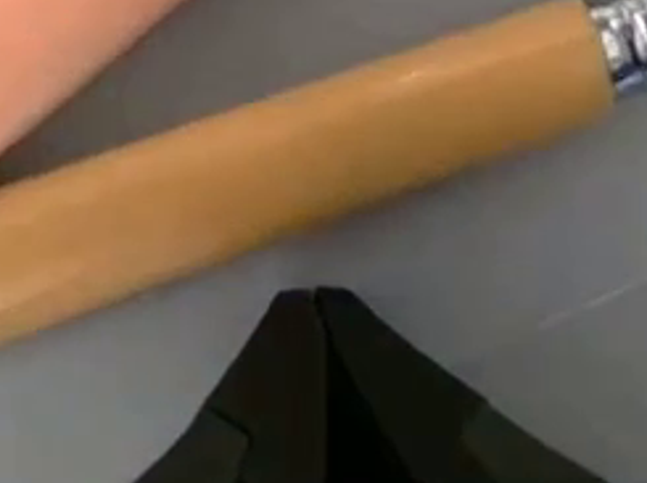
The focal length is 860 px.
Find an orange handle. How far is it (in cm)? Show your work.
Pixel: (35, 254)
Edge pixels: (191, 124), (239, 255)
Size in pixels = √((239 - 191)² + (255 - 124)²) = 140 px
Actual size ≈ 1.6 cm
Distance from the camera = focal length × actual size / size in pixels = 860 × 1.6 / 140 = 9.8 cm
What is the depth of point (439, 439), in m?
0.07
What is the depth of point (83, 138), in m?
0.10
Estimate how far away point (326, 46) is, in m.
0.10
